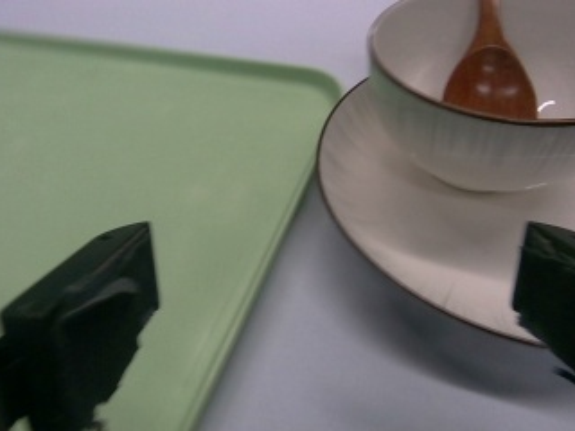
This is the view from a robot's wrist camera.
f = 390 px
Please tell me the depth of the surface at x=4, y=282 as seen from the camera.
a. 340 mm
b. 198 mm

b.

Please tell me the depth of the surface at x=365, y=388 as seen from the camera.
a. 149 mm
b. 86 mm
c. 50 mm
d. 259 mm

a.

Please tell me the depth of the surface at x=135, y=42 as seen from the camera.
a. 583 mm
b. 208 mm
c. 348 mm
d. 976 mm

c.

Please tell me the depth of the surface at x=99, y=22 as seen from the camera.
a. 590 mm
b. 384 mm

b.

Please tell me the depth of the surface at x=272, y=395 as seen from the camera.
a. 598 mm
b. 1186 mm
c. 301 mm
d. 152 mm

d.

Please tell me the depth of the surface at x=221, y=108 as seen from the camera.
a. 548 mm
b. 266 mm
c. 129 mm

b.

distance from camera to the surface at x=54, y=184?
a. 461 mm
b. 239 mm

b.

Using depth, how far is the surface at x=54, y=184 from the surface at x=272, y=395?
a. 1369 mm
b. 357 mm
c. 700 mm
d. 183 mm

d.

